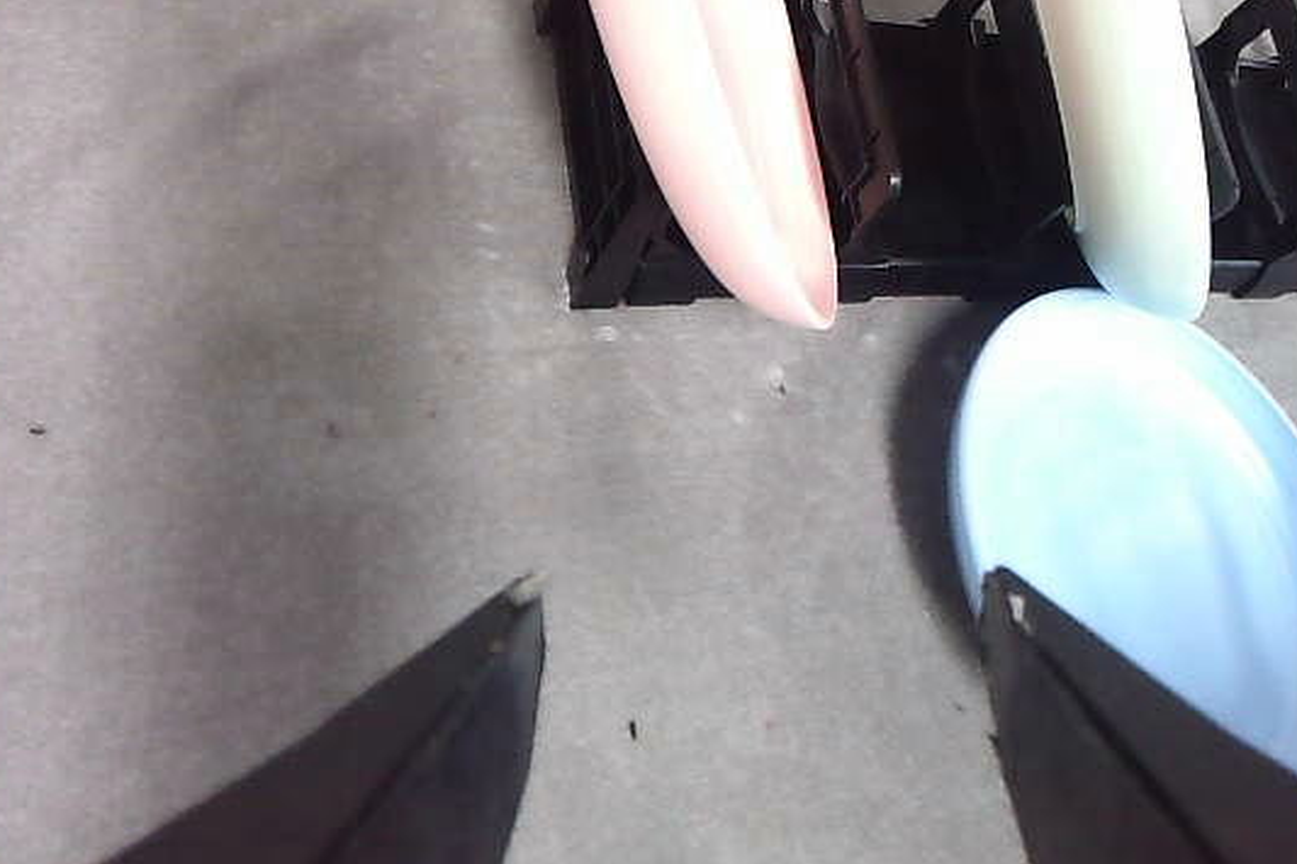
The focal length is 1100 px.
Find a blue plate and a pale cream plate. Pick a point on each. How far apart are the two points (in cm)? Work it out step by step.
Blue plate: at (1186, 514), depth ~ 42.9 cm
Pale cream plate: at (1101, 27), depth ~ 29.2 cm
Offset across the image ~ 16.7 cm
Depth offset = 42.9 - 29.2 = 13.7 cm
Distance = sqrt(offset across the image**2 + depth offset**2) = sqrt(16.7**2 + 13.7**2) = 21.6 cm
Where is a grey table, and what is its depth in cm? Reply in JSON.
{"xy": [264, 244], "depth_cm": 33.5}
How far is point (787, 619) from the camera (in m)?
0.35
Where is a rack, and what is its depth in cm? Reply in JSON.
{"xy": [942, 159], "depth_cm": 42.4}
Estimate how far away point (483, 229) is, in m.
0.36
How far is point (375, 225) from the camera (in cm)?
35.1
